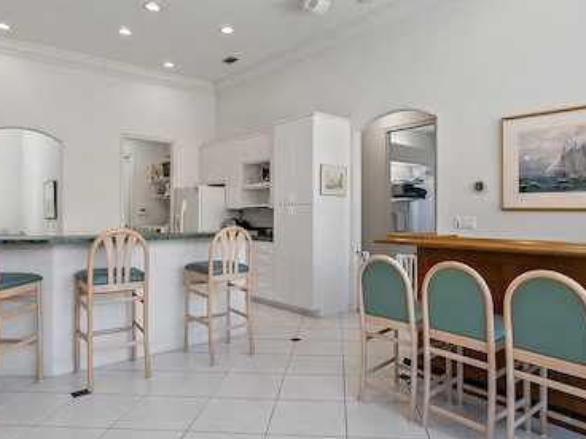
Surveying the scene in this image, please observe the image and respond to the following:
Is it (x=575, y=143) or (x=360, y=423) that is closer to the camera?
(x=360, y=423)

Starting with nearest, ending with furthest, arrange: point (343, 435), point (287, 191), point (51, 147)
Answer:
point (343, 435), point (287, 191), point (51, 147)

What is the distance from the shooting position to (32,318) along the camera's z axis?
315cm

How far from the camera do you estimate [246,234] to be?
364cm

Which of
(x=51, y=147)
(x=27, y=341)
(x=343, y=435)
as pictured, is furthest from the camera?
(x=51, y=147)

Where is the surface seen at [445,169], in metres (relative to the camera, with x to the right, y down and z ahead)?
(1.46, -0.48, 3.97)

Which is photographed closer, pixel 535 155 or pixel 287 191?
pixel 535 155

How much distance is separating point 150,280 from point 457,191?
2836 mm

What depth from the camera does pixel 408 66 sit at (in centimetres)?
427

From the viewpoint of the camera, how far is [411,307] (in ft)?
7.64

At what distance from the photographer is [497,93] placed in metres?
3.57

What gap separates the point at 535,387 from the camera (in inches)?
93.9

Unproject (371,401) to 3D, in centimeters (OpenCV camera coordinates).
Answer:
(50, 114, 264)

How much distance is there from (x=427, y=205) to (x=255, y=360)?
3164 mm

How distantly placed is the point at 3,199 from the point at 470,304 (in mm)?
6207

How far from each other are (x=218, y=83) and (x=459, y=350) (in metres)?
5.79

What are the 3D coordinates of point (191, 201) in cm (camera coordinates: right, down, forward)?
(-146, -27, 624)

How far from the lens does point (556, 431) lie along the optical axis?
2211 millimetres

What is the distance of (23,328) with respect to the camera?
3.15 metres

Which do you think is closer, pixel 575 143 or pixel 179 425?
pixel 179 425

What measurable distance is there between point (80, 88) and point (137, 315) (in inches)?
152

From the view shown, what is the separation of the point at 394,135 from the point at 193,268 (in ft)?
9.54

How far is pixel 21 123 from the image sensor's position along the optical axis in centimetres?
547
